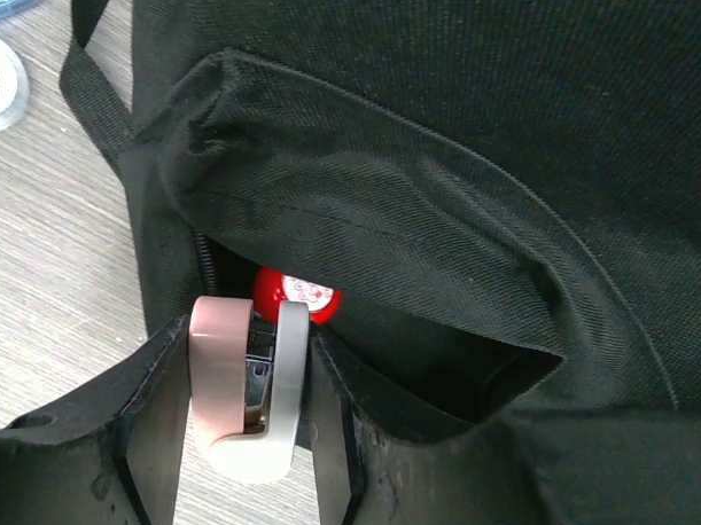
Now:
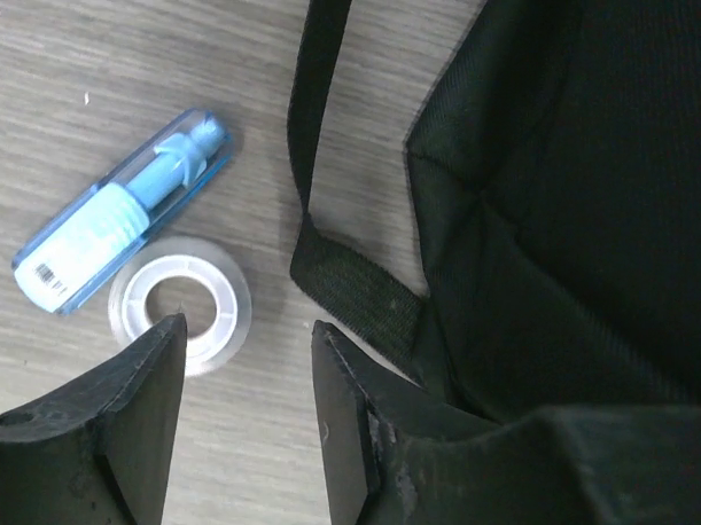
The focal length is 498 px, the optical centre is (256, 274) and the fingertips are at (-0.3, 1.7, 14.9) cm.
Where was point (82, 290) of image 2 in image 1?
out of view
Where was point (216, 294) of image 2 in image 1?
[3, 82]
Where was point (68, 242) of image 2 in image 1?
out of view
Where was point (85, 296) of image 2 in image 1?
out of view
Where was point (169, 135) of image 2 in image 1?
out of view
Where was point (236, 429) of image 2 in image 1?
out of view
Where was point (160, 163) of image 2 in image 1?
out of view
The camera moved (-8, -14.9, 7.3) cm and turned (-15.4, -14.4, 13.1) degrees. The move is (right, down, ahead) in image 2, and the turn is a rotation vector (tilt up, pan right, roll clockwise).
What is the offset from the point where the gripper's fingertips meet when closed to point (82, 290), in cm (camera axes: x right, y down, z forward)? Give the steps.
Same point in image 1: out of view, so can't triangulate
Depth by eye ≈ 16.8 cm
Right of the camera = (x − centre x) × depth ÷ focal length = (82 − 256) × 16.8 ÷ 498 = -5.9 cm
Down from the camera = (y − centre y) × depth ÷ focal length = (290 − 274) × 16.8 ÷ 498 = 0.5 cm
Offset = (right, down, depth) − fingertips = (-5.9, 0.5, 16.8) − (-0.3, 1.7, 14.9) = (-5.6, -1.2, 1.9) cm
Between the fingers? no
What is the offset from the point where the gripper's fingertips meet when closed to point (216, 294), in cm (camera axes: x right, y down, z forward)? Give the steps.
Same point in image 1: (3, 82)
Lens distortion: small
Corrected for the turn = (3, 82) rotated by (15.4, 14.4, -13.1) degrees = (72, -7)
Disparity in y = -7 − 294 = -301 px
Pixels from centre = -7 − 274 = -281 px
Depth = (focal length × move down − pixels from centre × move ahead) ÷ disparity = (498 × (-14.9) − (-281) × 7.3) ÷ (-301) = (-7420.2 − (-2051.3)) ÷ (-301) = -5368.9 ÷ (-301) = 17.8 cm
Right of the camera = (x − centre x) × depth ÷ focal length = (216 − 256) × 17.8 ÷ 498 = -1.4 cm
Down from the camera = (y − centre y) × depth ÷ focal length = (294 − 274) × 17.8 ÷ 498 = 0.7 cm
Offset = (right, down, depth) − fingertips = (-1.4, 0.7, 17.8) − (-0.3, 1.7, 14.9) = (-1.1, -1.0, 2.9) cm
Between the fingers? no
